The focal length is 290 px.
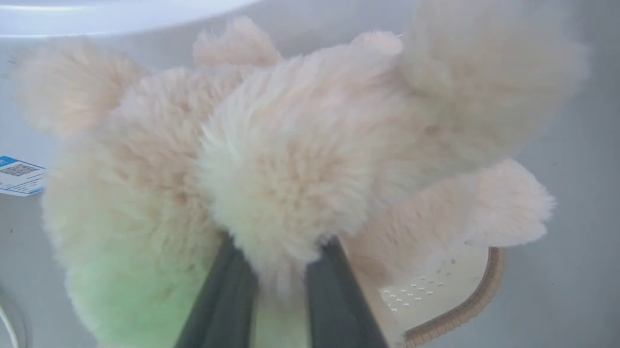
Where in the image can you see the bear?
(282, 159)

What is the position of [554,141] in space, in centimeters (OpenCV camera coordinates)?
(37.4, -4.9, 45.2)

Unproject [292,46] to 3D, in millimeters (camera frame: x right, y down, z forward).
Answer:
(-15, -105, 232)

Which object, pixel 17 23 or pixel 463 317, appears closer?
pixel 17 23

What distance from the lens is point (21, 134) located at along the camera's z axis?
0.730 feet

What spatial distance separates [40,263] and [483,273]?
515 mm

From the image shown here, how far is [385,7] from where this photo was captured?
0.23m

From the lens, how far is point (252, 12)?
0.19 metres

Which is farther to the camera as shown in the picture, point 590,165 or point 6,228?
point 590,165

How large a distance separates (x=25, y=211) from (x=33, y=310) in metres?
0.13

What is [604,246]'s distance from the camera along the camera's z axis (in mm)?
414

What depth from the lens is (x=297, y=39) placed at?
0.23 meters

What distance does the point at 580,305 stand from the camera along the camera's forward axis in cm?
39.1

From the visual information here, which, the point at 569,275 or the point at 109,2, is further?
the point at 569,275

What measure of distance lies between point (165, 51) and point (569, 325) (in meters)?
0.56

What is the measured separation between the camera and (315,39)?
0.771 feet

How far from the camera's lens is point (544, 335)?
1.243 feet

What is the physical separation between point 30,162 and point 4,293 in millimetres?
217
